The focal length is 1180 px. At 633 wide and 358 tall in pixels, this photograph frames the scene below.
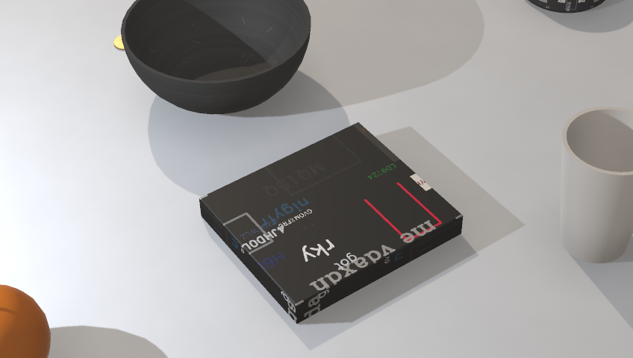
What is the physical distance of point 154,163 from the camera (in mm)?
932

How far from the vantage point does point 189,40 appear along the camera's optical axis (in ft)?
3.354

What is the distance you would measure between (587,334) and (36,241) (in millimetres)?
402

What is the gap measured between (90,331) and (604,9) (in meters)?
0.554

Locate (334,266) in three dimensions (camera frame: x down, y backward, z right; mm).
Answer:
(61, -822, 13)

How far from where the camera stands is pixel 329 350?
79.5 cm

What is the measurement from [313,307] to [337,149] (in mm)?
150

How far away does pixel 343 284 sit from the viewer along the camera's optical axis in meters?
0.817

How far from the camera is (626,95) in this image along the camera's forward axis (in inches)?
38.65

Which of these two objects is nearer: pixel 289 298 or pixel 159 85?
pixel 289 298

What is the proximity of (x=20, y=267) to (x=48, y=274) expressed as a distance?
0.90 inches

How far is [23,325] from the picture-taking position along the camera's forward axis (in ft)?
2.429

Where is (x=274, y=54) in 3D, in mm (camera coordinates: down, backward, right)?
(-106, -1008, -36)

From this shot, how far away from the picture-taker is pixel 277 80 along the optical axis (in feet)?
3.043

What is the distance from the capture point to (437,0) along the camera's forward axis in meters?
1.085

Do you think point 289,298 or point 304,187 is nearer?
point 289,298

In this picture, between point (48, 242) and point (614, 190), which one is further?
point (48, 242)
